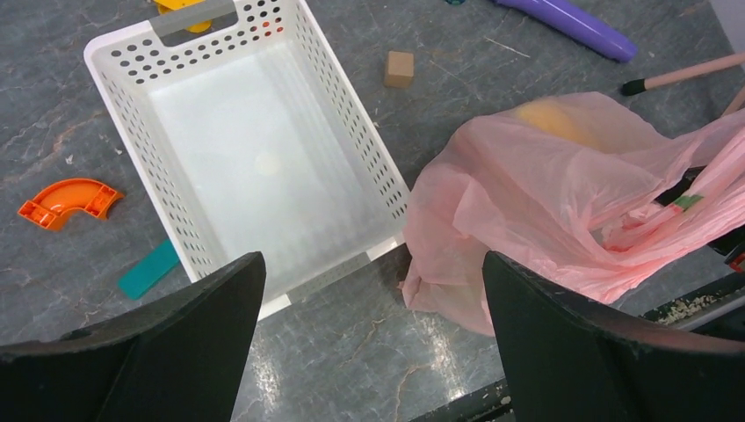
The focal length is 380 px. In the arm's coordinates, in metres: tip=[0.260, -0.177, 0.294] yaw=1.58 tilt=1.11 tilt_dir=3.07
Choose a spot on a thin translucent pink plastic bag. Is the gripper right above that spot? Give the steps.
Thin translucent pink plastic bag: pixel (534, 197)
Spot straight below the gripper: (336, 284)
Gap right in the image ≈ 0.124 m
Gap up in the image ≈ 0.052 m
Image right, in the arm's axes = (cos(yaw), sin(yaw)) = (cos(1.58), sin(1.58)) = (-0.009, 1.000)
Image up, in the arm's axes = (-sin(yaw), cos(yaw)) = (-1.000, -0.009)
Move = gap right × image right + gap up × image up = 0.124 × (-0.009, 1.000) + 0.052 × (-1.000, -0.009) = (-0.053, 0.124) m
Target = tip + move = (0.260, -0.177) + (-0.053, 0.124) = (0.207, -0.053) m
Distance to move = √((-0.053)² + 0.124²) = 0.135 m
Lined up (within 0.02 m)? 0.135 ≥ 0.02, so no
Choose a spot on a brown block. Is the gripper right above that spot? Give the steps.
Brown block: pixel (399, 63)
Spot straight below the gripper: (336, 284)
Gap right in the image ≈ 0.067 m
Gap up in the image ≈ 0.254 m
Image right, in the arm's axes = (cos(yaw), sin(yaw)) = (cos(1.58), sin(1.58)) = (-0.009, 1.000)
Image up, in the arm's axes = (-sin(yaw), cos(yaw)) = (-1.000, -0.009)
Move = gap right × image right + gap up × image up = 0.067 × (-0.009, 1.000) + 0.254 × (-1.000, -0.009) = (-0.255, 0.065) m
Target = tip + move = (0.260, -0.177) + (-0.255, 0.065) = (0.005, -0.112) m
Distance to move = √((-0.255)² + 0.065²) = 0.263 m
Lined up (within 0.02 m)? 0.263 ≥ 0.02, so no
